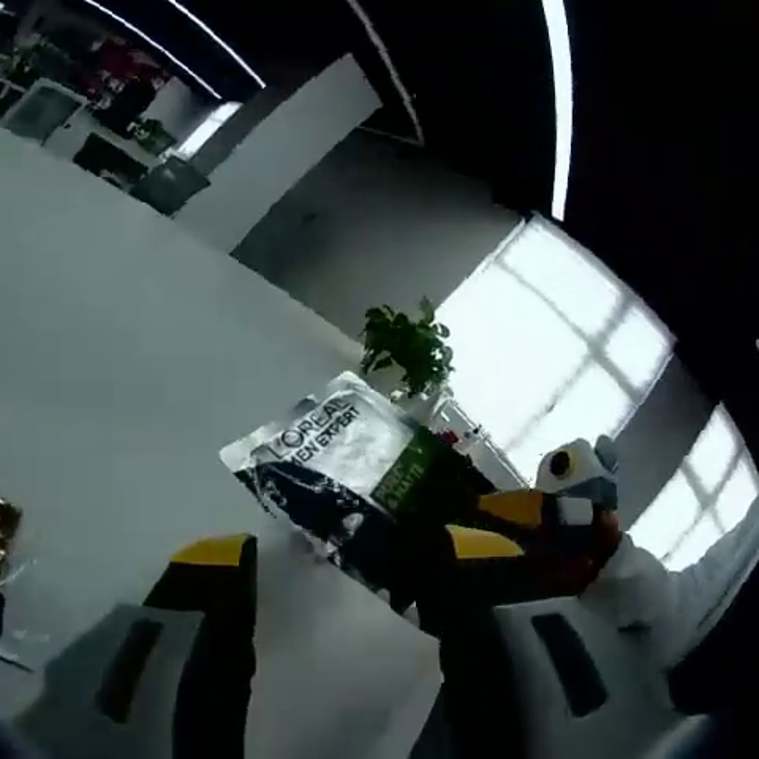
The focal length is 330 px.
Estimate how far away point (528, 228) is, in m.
2.42
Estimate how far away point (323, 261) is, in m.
3.02
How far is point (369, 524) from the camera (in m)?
0.15
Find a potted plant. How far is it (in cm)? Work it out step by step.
Pixel: (405, 347)
Edge pixels: (362, 357), (445, 343)
Size in the image = sqrt((445 - 362)^2 + (357 - 343)^2) = 84 px
Physical size ≈ 29.8 cm
Distance = focal length * physical size / size in the image = 330 * 29.8 / 84 = 117.1 cm
